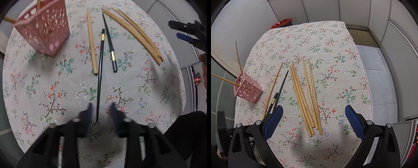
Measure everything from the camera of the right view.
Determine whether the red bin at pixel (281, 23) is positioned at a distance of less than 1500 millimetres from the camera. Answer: Yes
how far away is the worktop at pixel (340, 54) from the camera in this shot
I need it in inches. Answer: From where the picture was taken, the worktop at pixel (340, 54) is about 10.0 inches away.
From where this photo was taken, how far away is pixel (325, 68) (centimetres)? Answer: Seen from the camera, pixel (325, 68) lies at a depth of 24.4 centimetres.
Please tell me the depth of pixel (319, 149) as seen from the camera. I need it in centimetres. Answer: Pixel (319, 149) lies at roughly 14.9 centimetres from the camera.
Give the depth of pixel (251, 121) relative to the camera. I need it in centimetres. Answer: The range from the camera to pixel (251, 121) is 21.5 centimetres.
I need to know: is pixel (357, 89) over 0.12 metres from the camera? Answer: Yes
